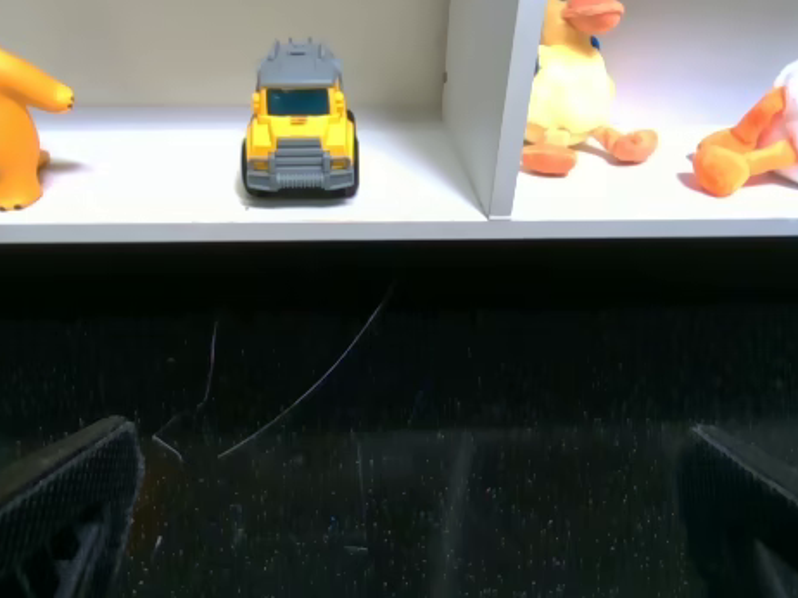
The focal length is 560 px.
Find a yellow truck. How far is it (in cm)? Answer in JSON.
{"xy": [299, 123], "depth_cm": 28.0}
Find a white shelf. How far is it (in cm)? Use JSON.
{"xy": [178, 209], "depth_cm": 29.7}
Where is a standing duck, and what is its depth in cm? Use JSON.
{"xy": [576, 80], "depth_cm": 33.6}
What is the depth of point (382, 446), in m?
0.292
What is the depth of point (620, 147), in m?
0.344
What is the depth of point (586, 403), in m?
0.320
